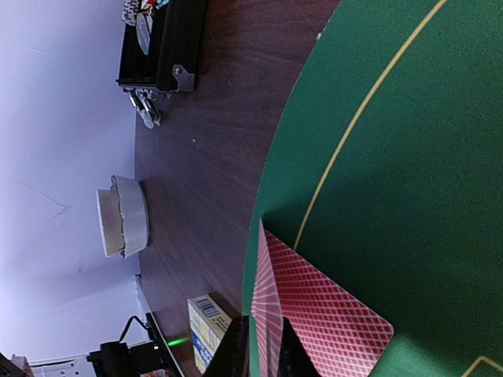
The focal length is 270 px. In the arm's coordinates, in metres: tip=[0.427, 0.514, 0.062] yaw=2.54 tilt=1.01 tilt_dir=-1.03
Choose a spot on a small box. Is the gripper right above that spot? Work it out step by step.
Small box: at (210, 322)
Going straight down, the gripper lands at: (307, 309)
Gap right in the picture ≈ -0.098 m
Gap up in the picture ≈ -0.055 m
Picture right, in the arm's axes = (cos(yaw), sin(yaw)) = (cos(2.54), sin(2.54)) = (-0.824, 0.566)
Picture up, in the arm's axes = (-sin(yaw), cos(yaw)) = (-0.566, -0.824)
Move = gap right × picture right + gap up × picture up = -0.098 × (-0.824, 0.566) + (-0.055) × (-0.566, -0.824) = (0.112, -0.010) m
Goal = tip + move = (0.427, 0.514) + (0.112, -0.010) = (0.539, 0.504) m
Distance to move = √(0.112² + (-0.010)²) = 0.112 m
Lined up (within 0.02 m)? 0.112 ≥ 0.02, so no
